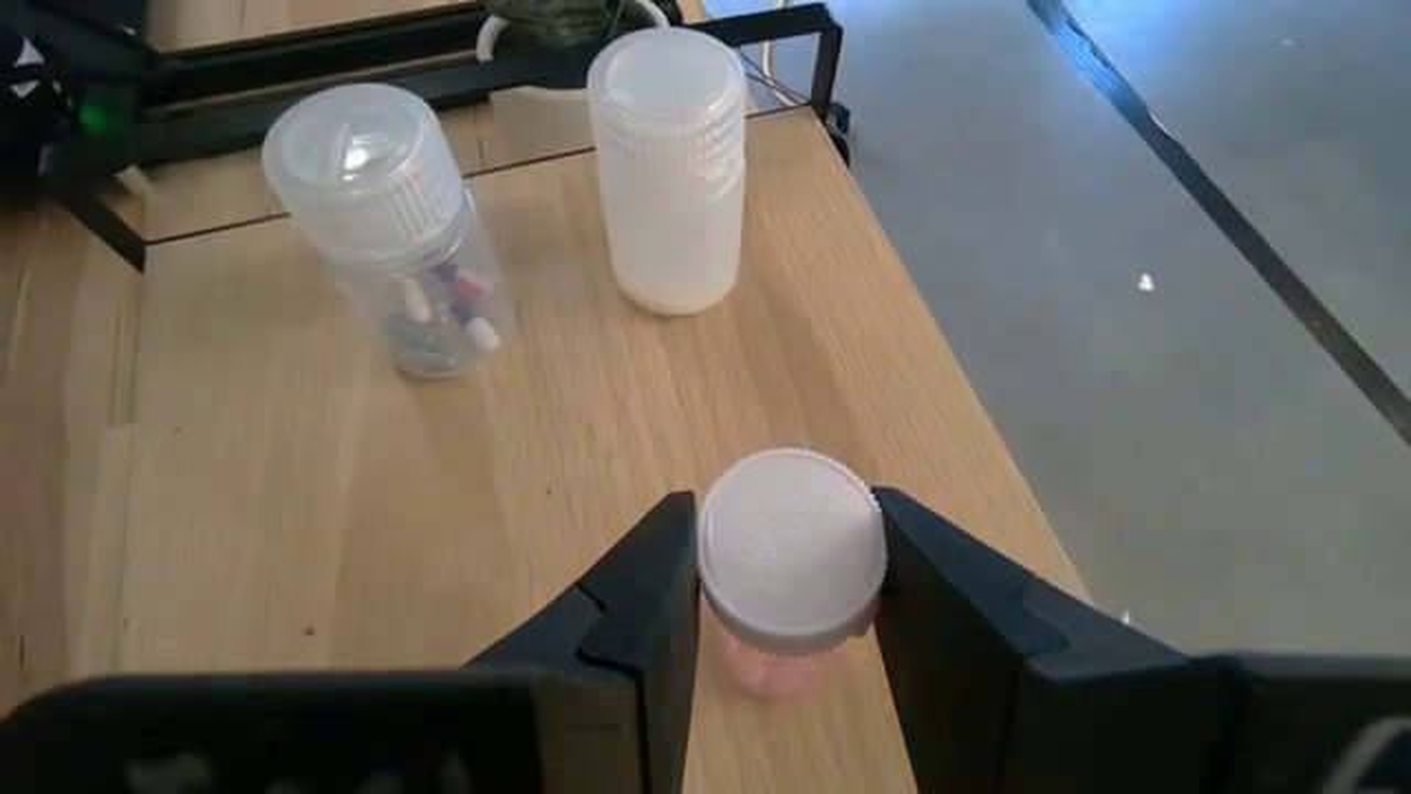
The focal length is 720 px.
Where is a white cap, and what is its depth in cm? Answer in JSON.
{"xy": [788, 578], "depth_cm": 8.9}
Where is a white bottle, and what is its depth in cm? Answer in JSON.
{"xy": [669, 188], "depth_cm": 14.7}
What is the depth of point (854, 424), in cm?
17.5
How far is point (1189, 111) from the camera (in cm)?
176.4
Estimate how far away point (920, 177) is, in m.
1.635
